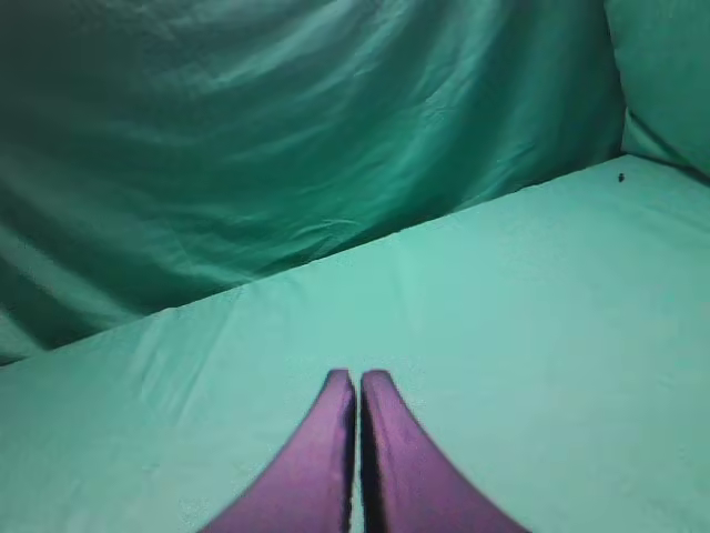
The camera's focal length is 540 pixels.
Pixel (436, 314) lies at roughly 0.51 metres from the camera.
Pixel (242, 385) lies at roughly 0.53 metres from the camera.
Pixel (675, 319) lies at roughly 0.39 metres from the camera.
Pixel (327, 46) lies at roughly 0.62 metres from the camera.
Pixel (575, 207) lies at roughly 0.60 metres from the camera.
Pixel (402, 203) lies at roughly 0.72 metres from the camera.
